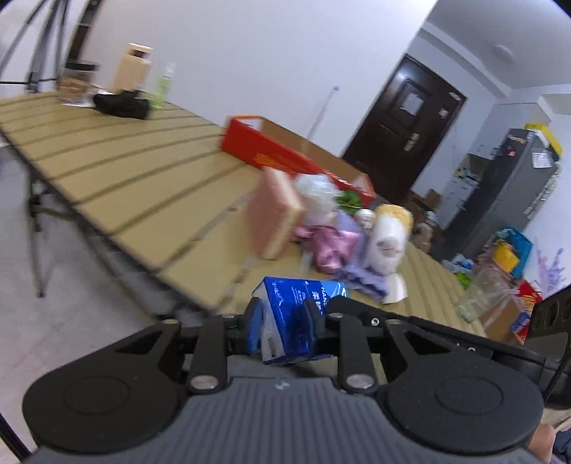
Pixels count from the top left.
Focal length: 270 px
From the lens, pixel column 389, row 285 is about 345 millimetres away.
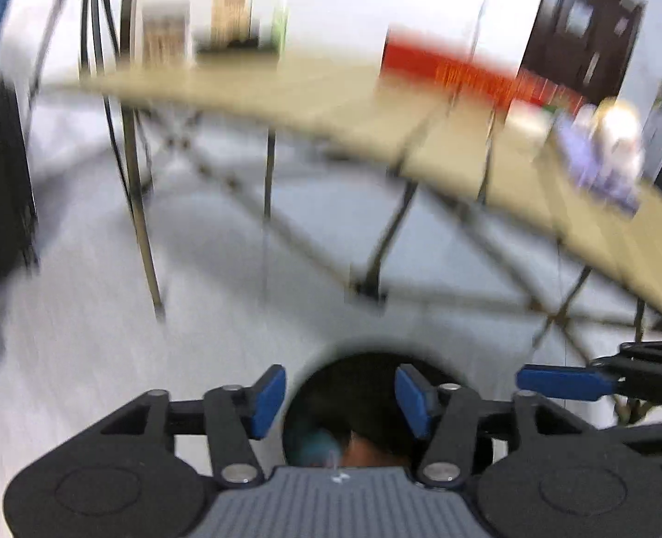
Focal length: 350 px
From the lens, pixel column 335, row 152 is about 223 millimetres away.
